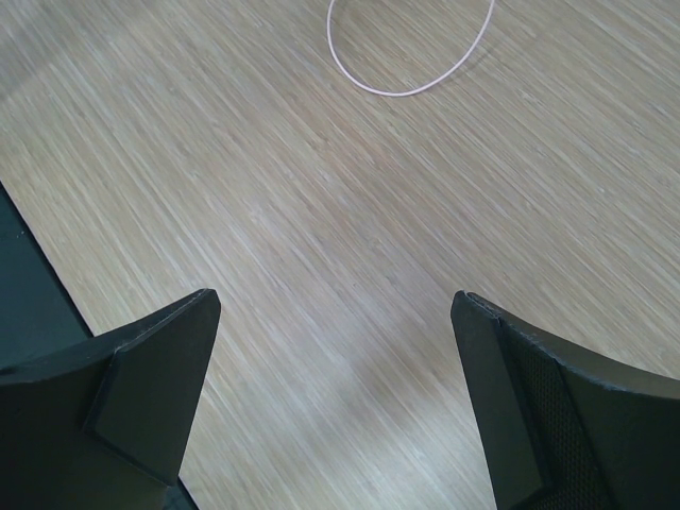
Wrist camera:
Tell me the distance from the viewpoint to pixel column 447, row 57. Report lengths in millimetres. Around 375 mm.
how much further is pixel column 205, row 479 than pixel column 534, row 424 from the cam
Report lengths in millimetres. Around 255 mm.
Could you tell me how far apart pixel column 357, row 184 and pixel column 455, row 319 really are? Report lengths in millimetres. Around 234 mm.
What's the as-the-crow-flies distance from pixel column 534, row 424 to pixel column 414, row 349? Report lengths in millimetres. Around 248 mm.
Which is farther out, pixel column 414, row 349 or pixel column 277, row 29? Pixel column 277, row 29.
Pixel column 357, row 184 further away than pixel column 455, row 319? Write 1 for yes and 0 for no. 1
